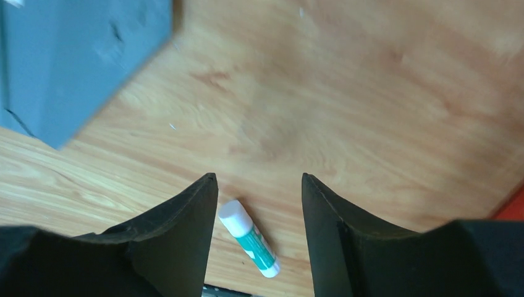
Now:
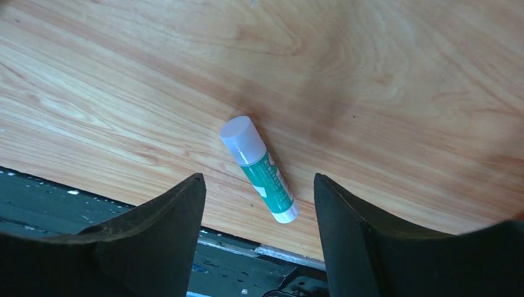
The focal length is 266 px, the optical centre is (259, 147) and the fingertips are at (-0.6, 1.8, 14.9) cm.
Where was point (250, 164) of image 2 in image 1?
[241, 236]
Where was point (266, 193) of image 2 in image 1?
[254, 255]
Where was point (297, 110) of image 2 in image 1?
[273, 194]
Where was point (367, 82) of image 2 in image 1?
[320, 174]
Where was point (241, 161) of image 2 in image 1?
[234, 233]
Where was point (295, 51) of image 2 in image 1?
[269, 158]
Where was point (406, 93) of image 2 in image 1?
[347, 179]
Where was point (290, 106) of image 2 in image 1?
[267, 191]
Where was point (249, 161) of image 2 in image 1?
[240, 233]
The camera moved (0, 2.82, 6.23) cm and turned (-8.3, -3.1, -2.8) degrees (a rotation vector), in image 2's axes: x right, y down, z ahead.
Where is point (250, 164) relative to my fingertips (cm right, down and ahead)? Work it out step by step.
In image 1: (241, 236)
Lens distortion: small
With the camera's turn undone = (241, 236) rotated by (8.3, 3.1, 2.8) degrees = (253, 194)
Disparity in y = 194 - 164 = 30 px
Pixels from centre = 194 - 147 = 47 px
Depth = (focal length × move down - pixels from centre × move ahead) / disparity = (266 × 2.82 - 47 × 6.23) / 30 = (750.12 - 292.81) / 30 = 457.31 / 30 = 15.2 cm
Right of the camera = (x - centre x) × depth / focal length = (250 - 259) × 15.2 / 266 = -0.5 cm
Down from the camera = (y - centre y) × depth / focal length = (164 - 147) × 15.2 / 266 = 1.0 cm
From the fingertips = (right, down, depth) - fingertips = (-0.5, 1.0, 15.2) - (-0.6, 1.8, 14.9) = (0.1, -0.8, 0.3) cm
Between the fingers? maybe
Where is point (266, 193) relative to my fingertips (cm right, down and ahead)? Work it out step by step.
In image 1: (254, 255)
Lens distortion: small, but the shift is too small to rely on once the turn is undone
Estimated depth ≈ 16.8 cm
Right of the camera = (x - centre x) × depth / focal length = (266 - 259) × 16.8 / 266 = 0.4 cm
Down from the camera = (y - centre y) × depth / focal length = (193 - 147) × 16.8 / 266 = 2.9 cm
From the fingertips = (right, down, depth) - fingertips = (0.4, 2.9, 16.8) - (-0.6, 1.8, 14.9) = (1.0, 1.1, 1.9) cm
Between the fingers? no
